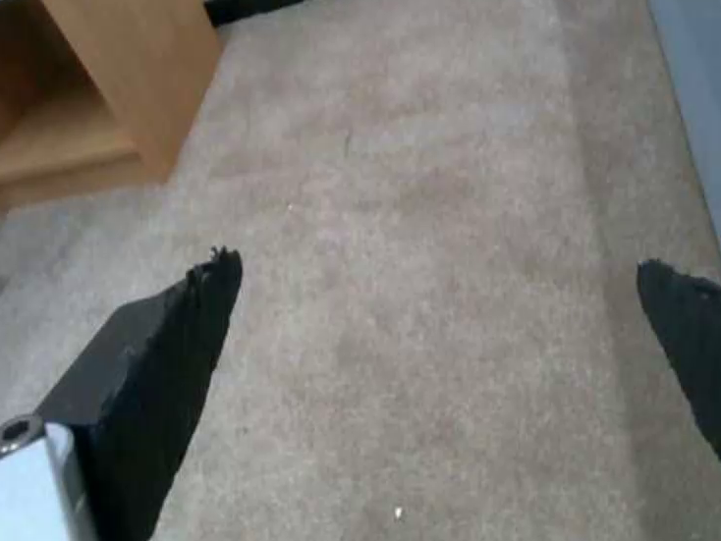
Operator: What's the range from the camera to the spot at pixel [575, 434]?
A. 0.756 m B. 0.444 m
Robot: B.
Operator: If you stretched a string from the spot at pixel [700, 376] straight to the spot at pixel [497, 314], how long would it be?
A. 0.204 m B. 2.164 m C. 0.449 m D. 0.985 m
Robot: C.
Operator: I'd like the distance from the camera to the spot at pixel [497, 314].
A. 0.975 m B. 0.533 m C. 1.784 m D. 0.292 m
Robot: B.
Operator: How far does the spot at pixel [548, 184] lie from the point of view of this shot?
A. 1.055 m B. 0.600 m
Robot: B.
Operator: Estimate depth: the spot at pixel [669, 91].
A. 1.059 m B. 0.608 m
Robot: B.
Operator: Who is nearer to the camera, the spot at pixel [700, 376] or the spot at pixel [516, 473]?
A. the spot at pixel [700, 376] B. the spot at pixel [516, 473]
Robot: A.
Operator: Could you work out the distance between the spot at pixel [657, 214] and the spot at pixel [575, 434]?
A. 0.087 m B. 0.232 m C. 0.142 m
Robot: B.
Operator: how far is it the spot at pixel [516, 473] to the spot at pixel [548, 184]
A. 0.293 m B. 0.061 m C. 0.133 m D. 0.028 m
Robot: A.
